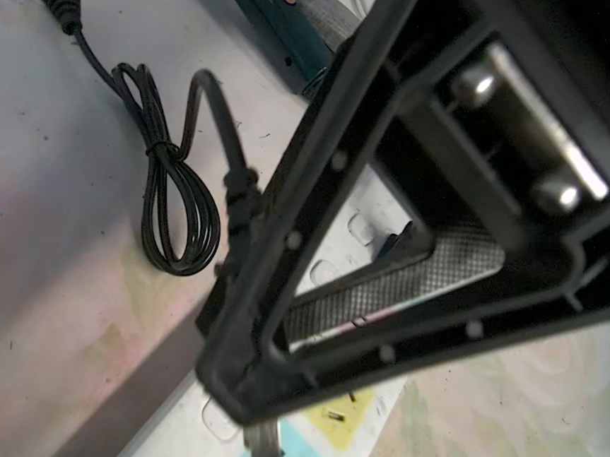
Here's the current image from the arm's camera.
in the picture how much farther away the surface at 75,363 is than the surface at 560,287 approx. 108mm
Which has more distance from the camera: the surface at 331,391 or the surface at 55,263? the surface at 55,263
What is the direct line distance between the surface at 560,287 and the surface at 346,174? approx. 37mm
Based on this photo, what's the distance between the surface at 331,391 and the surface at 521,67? approx. 62mm
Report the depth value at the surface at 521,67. approx. 71mm
